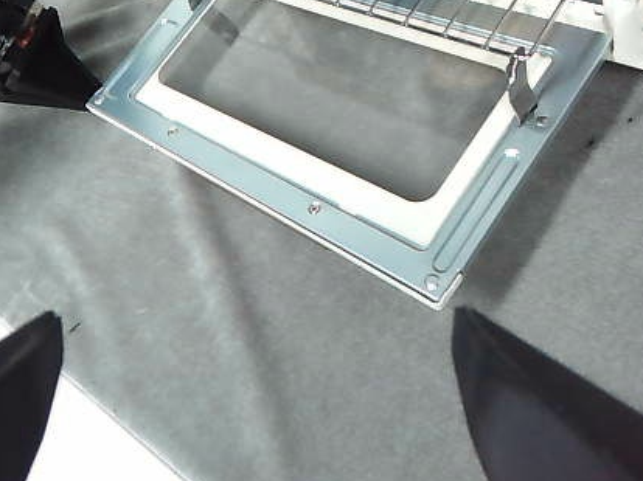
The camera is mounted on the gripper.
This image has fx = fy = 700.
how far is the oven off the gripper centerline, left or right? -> Right by 2.8 inches
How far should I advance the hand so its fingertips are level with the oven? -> 13.3 inches
